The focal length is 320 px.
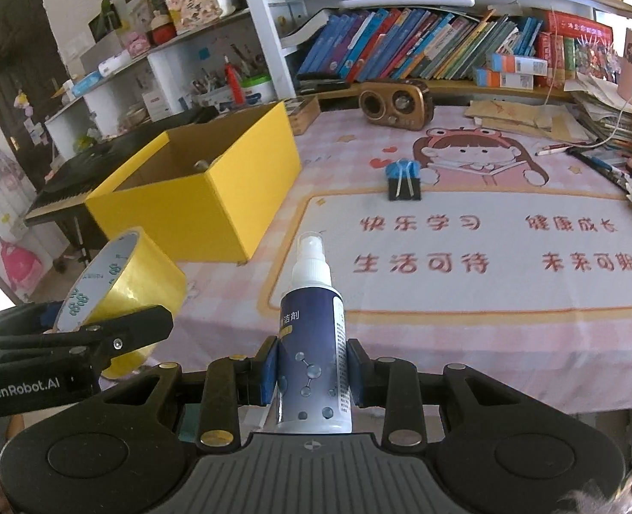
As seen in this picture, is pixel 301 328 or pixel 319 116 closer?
pixel 301 328

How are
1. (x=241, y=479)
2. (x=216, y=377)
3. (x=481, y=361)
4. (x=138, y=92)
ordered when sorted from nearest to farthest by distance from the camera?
(x=241, y=479), (x=216, y=377), (x=481, y=361), (x=138, y=92)

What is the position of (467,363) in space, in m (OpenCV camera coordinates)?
(0.123, 0.085, 0.229)

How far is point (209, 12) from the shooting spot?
55.2cm

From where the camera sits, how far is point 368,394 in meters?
0.089

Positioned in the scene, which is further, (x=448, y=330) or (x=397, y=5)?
(x=397, y=5)

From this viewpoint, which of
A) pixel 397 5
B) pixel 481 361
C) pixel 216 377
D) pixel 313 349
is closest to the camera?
pixel 216 377

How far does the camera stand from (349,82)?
0.702 m

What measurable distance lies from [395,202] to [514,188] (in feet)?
0.535

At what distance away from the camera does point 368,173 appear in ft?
1.440

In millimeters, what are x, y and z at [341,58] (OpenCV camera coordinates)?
(63, -483, 669)

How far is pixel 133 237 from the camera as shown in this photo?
173 mm

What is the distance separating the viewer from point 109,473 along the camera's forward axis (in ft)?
0.125

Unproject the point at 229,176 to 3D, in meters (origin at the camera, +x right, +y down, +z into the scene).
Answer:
(-0.087, -0.082, 0.311)

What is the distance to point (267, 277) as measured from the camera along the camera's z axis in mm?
328

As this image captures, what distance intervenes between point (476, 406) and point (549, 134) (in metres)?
0.595

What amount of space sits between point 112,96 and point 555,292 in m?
1.437

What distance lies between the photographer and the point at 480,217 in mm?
325

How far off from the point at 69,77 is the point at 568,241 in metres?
1.878

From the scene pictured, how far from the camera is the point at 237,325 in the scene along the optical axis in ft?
0.954

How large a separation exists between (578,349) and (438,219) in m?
0.205

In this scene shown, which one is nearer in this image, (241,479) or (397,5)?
(241,479)

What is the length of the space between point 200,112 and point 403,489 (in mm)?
901
